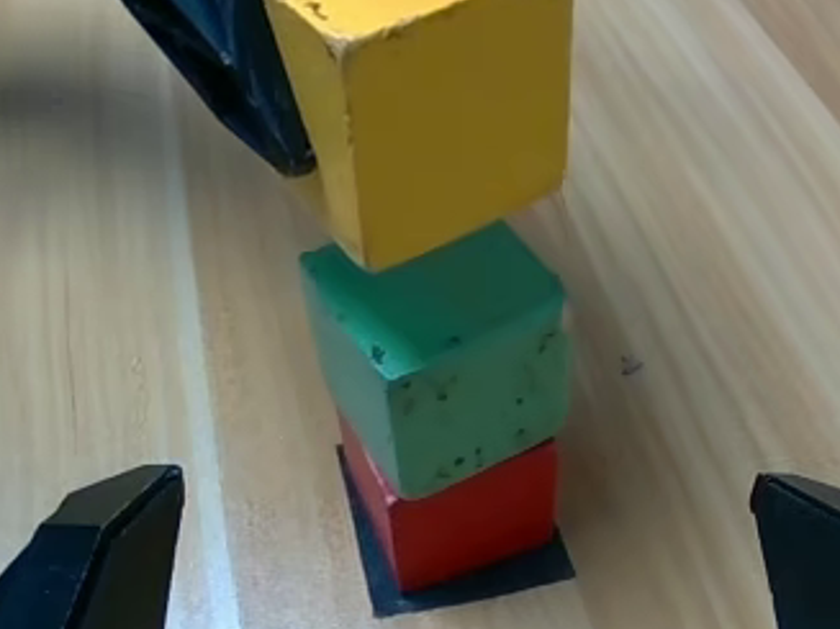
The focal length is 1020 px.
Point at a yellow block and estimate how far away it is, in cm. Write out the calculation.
Location: (417, 8)
Edges: (298, 101), (568, 37)
Size in pixels = sqrt((568 - 298)**2 + (101 - 37)**2) = 277 px
Real size ~ 4.2 cm
Depth = focal length * real size / size in pixels = 1020 * 4.2 / 277 = 15.5 cm
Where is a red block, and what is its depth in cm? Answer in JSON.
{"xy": [497, 514], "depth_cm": 23.0}
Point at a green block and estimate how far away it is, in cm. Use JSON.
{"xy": [440, 347], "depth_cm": 18.6}
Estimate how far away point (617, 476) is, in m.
0.258
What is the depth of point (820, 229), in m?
0.306
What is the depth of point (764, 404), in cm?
26.6
